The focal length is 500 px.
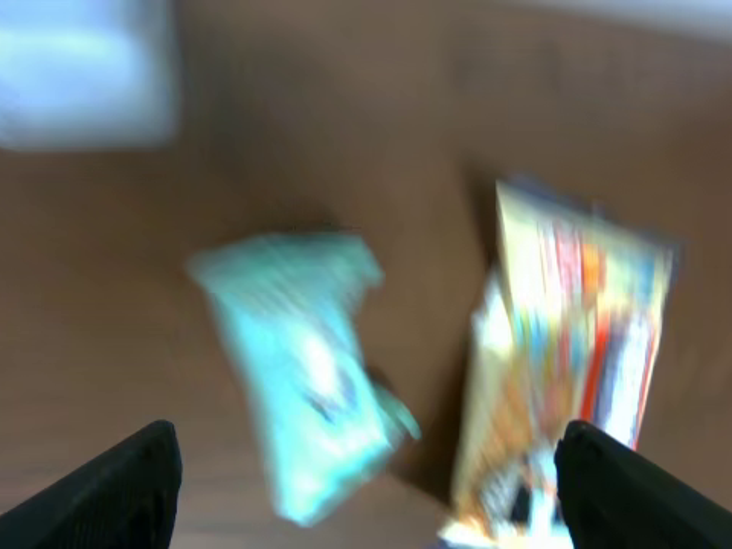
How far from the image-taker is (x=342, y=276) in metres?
0.28

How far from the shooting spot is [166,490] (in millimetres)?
89

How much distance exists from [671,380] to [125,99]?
15.88 inches

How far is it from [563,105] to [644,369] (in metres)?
0.22

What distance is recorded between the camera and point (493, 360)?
279 mm

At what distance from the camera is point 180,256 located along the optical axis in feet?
0.82

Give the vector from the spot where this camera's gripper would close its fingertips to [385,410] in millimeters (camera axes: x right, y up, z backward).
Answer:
(11, -42, -179)

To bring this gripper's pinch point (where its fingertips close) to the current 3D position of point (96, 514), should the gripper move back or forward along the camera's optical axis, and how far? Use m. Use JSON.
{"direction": "back", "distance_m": 0.028}

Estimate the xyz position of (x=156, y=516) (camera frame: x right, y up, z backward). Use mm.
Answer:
(-36, -42, -85)

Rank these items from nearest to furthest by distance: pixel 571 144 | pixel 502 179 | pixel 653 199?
pixel 502 179
pixel 571 144
pixel 653 199

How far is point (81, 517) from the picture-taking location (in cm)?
6.4

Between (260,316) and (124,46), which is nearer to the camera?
(124,46)

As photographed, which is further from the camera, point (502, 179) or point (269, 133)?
point (502, 179)

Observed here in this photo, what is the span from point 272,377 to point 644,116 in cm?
38.7

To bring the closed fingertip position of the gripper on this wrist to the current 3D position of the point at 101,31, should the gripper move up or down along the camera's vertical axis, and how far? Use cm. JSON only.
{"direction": "up", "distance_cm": 13.2}

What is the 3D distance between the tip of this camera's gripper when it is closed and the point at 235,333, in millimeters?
170

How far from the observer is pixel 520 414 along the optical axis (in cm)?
25.8

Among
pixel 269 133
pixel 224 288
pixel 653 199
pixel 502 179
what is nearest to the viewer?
pixel 224 288

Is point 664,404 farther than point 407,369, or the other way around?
point 664,404

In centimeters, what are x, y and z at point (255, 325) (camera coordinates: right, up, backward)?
(-5.7, -2.6, -25.6)

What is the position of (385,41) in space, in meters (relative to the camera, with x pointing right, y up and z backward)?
(0.013, 0.156, -0.331)

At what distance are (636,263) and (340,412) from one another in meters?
0.19

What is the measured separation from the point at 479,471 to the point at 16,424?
0.684 feet

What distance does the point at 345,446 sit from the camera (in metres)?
0.26

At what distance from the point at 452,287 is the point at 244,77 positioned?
0.18 meters

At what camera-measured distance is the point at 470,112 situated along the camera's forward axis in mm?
348

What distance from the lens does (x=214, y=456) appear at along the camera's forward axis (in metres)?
0.23
